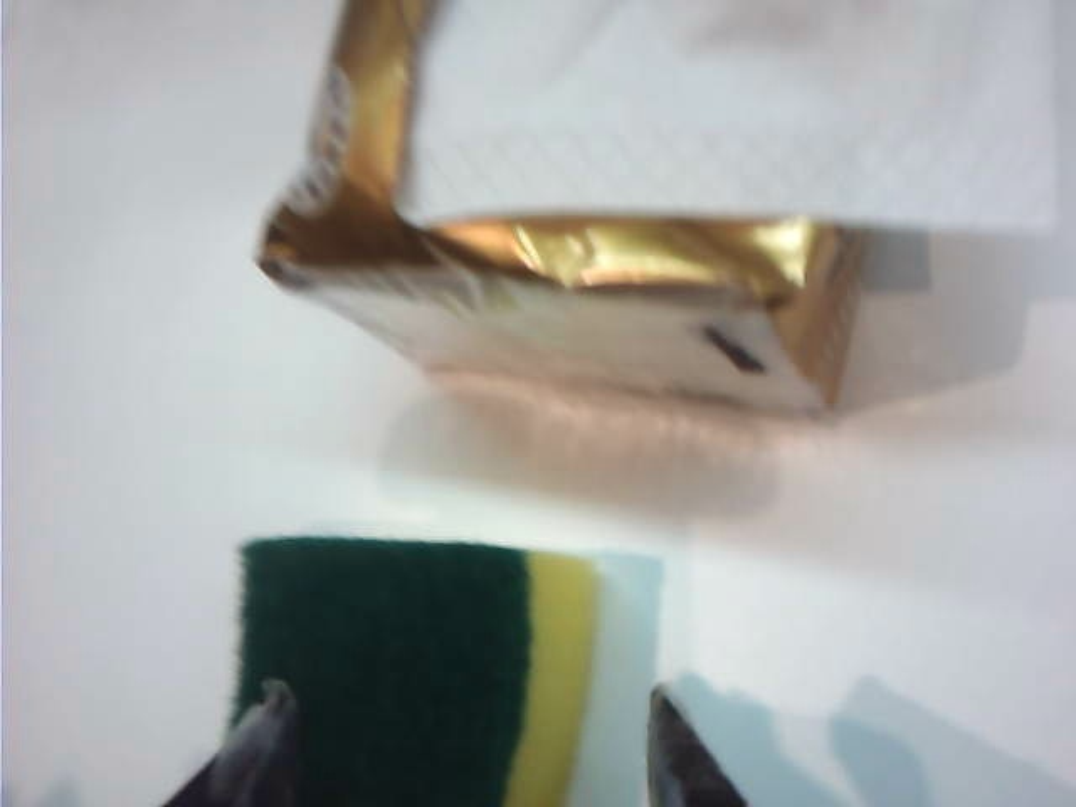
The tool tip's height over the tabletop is 2.3 in.
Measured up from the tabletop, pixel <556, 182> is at 2.3 in.
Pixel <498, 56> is 2.5 in above the tabletop.
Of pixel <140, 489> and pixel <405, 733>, pixel <140, 489> is lower.
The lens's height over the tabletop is 5.5 in.
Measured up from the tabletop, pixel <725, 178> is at 2.1 in.
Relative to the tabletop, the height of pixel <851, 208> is 1.9 in.
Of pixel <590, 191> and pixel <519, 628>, pixel <590, 191> is higher.
